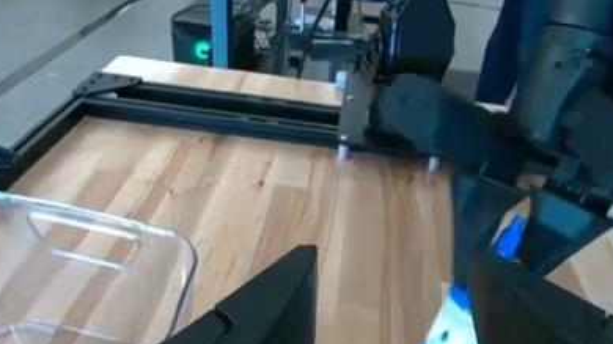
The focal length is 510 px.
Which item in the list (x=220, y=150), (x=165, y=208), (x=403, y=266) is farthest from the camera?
(x=220, y=150)

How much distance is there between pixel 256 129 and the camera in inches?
24.48

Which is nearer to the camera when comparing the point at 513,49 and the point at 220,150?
the point at 220,150

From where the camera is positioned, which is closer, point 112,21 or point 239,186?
point 239,186

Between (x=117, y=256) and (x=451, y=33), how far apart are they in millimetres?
381

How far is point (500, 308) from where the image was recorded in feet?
0.284

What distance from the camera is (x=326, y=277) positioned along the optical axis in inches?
17.16

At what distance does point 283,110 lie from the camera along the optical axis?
0.653m

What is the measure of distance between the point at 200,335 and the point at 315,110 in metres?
0.594

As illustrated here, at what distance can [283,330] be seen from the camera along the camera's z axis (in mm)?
71

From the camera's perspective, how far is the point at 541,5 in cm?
146.6

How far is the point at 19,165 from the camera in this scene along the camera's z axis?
52.4 centimetres

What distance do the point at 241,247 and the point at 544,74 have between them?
29.8 cm

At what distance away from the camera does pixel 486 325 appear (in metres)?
0.093

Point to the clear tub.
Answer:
[150,247]

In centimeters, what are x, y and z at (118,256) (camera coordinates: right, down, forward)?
(-15.7, 7.2, 44.3)

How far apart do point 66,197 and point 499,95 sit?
145.3 cm

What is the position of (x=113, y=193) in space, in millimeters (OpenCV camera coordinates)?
(-187, 22, 517)
